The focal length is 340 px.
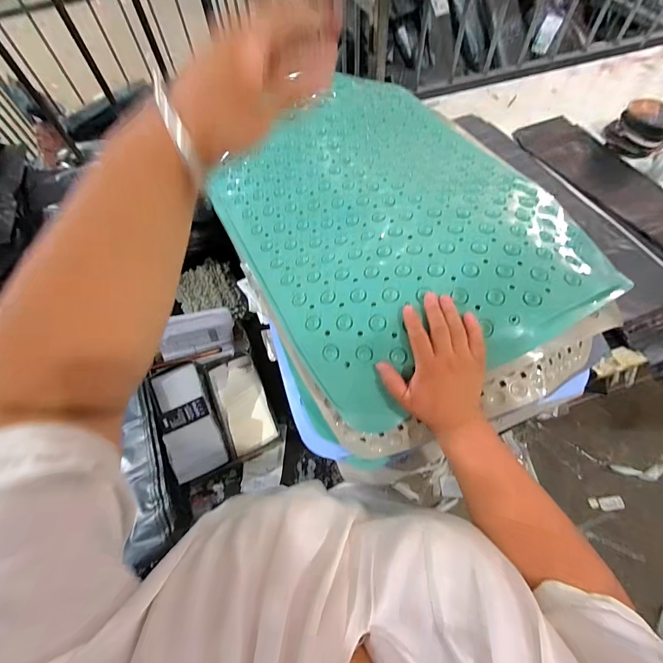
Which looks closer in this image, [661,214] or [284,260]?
[284,260]

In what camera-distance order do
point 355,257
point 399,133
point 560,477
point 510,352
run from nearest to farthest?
1. point 510,352
2. point 355,257
3. point 399,133
4. point 560,477

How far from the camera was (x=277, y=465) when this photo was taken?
0.687 metres

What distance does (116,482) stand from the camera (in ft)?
0.753

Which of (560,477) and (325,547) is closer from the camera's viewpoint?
(325,547)

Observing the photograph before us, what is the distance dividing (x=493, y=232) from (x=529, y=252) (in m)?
0.056

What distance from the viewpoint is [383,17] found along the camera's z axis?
112.7cm

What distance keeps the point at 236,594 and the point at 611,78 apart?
6.604ft

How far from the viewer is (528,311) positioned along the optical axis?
421 mm

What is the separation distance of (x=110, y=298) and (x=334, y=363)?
271 millimetres

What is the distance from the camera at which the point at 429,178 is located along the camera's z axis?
1.948 feet

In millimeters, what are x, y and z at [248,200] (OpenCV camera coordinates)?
(-157, -248, 646)

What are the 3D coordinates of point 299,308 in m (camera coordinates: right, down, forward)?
(-0.045, -0.033, 0.483)

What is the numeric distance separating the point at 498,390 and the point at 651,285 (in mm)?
721

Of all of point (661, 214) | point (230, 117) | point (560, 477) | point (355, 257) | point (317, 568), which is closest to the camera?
point (230, 117)

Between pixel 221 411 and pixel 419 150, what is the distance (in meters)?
0.659

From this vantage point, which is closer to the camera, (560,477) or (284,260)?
(284,260)

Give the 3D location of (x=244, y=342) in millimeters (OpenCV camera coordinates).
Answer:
(-198, 25, 778)

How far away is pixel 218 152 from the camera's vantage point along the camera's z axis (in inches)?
9.13

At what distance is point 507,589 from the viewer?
250 mm

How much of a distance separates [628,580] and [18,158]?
2.267 metres

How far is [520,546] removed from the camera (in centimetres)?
35.5

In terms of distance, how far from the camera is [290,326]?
0.479 meters
